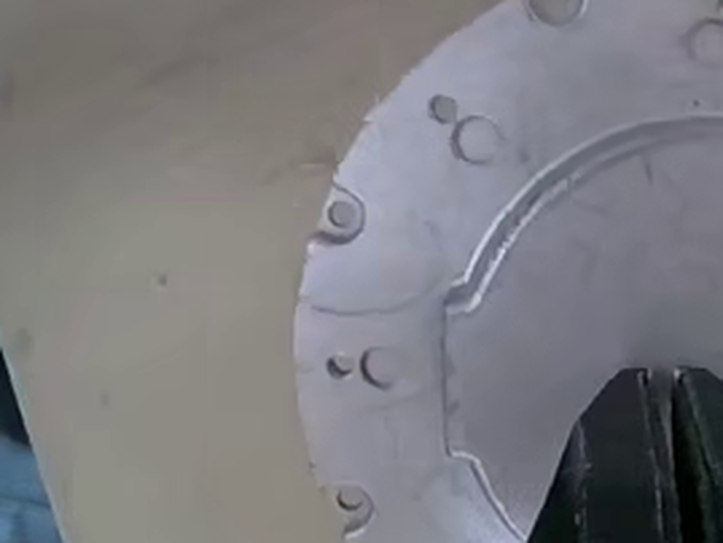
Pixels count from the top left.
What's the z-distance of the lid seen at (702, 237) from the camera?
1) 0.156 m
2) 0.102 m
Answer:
2) 0.102 m
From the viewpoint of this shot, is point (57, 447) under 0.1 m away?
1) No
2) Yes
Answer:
1) No
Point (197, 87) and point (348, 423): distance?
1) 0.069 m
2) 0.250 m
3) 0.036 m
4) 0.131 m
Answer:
4) 0.131 m
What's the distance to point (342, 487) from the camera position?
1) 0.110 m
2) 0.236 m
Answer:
1) 0.110 m
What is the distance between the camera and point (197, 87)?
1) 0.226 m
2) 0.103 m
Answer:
1) 0.226 m
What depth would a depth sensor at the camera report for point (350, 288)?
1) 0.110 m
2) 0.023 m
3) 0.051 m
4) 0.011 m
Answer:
1) 0.110 m
